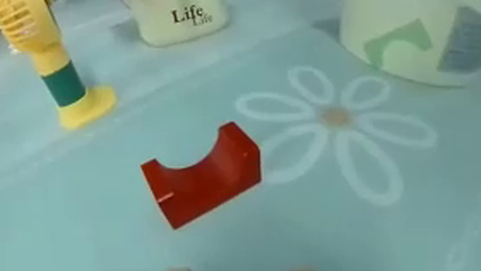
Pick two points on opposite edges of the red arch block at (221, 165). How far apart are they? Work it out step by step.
True size ~ 6.2 cm
Opposite edges: (154, 199), (259, 146)
Apparent size = sqrt((259 - 154)**2 + (199 - 146)**2) = 118 px
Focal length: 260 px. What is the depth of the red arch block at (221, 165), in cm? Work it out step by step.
Distance from the camera = focal length * true size / apparent size = 260 * 6.2 / 118 = 13.7 cm
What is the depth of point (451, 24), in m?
0.167
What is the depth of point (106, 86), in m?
0.254
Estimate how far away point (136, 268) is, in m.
0.127
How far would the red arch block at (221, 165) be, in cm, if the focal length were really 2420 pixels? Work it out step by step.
Distance from the camera = focal length * true size / apparent size = 2420 * 6.2 / 118 = 127.2 cm
